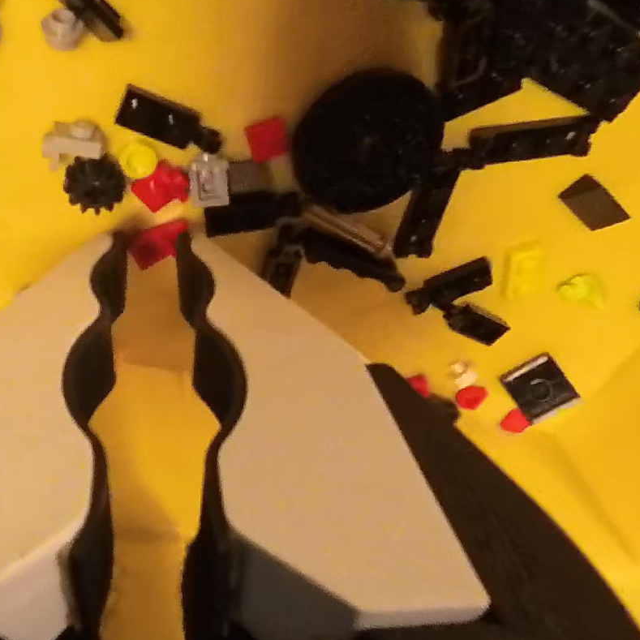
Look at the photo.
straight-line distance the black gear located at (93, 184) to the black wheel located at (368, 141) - 6 cm
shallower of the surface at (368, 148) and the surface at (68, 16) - The surface at (68, 16)
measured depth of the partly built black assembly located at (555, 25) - 14 cm
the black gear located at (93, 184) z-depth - 13 cm
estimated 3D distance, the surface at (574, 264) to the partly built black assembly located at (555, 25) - 7 cm
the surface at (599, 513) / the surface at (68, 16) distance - 21 cm
